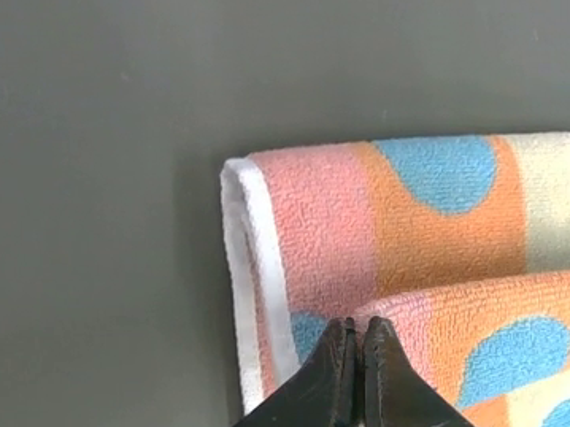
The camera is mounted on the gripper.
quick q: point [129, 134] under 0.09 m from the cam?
no
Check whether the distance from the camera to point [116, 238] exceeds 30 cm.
no
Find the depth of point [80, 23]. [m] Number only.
0.183
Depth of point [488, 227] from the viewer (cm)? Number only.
19.7
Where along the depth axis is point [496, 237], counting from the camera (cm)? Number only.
19.8
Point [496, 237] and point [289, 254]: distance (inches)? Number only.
2.9
